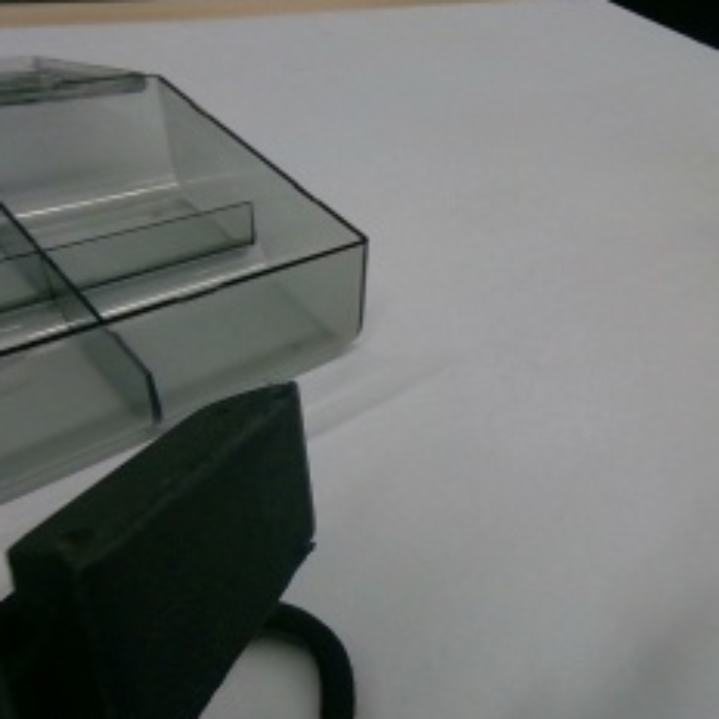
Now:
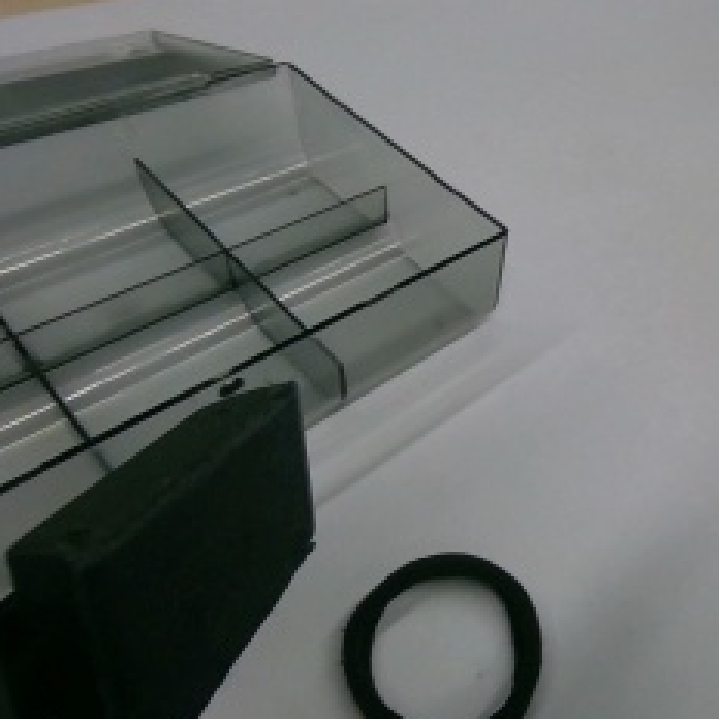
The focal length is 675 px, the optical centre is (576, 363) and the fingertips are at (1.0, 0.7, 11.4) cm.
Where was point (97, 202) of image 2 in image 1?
out of view
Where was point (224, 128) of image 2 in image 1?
[84, 146]
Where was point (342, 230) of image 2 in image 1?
[199, 249]
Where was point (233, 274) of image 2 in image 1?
[51, 282]
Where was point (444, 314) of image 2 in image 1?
[304, 340]
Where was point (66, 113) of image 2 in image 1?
out of view
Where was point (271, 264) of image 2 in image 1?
[102, 278]
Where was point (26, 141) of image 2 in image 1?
out of view
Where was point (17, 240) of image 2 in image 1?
out of view
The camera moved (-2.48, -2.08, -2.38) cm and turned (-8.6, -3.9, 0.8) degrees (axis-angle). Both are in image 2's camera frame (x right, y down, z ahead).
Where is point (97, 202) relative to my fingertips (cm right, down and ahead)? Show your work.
Match in image 1: out of view, so can't triangulate
Depth by eye ≈ 22.9 cm
Right of the camera ≈ -16.5 cm
Down from the camera ≈ -5.5 cm
From the fingertips = (right, down, depth) - fingertips = (-16.5, -5.5, 22.9) - (1.0, 0.7, 11.4) = (-17.5, -6.2, 11.5) cm
If I closed now, would that point be between the fingertips? no
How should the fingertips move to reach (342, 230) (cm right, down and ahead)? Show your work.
Match in image 1: (199, 249)
Lens distortion: small
Corrected for the turn = (199, 249) rotated by (8.6, 3.9, -0.8) degrees = (243, 152)
Parallax in x = 243 - 342 = -99 px
Pixels from centre = 243 - 576 = -333 px
Depth = (focal length × move right - pixels from centre × move ahead) / parallax = (675 × (-2.48) - (-333) × (-2.38)) / (-99) = (-1674 - 792.54) / (-99) = -2466.54 / (-99) = 24.9 cm
Right of the camera = (x - centre x) × depth / focal length = (342 - 576) × 24.9 / 675 = -8.6 cm
Down from the camera = (y - centre y) × depth / focal length = (230 - 363) × 24.9 / 675 = -4.9 cm
From the fingertips = (right, down, depth) - fingertips = (-8.6, -4.9, 24.9) - (1.0, 0.7, 11.4) = (-9.6, -5.6, 13.5) cm
If I closed now, would that point be between the fingertips? no
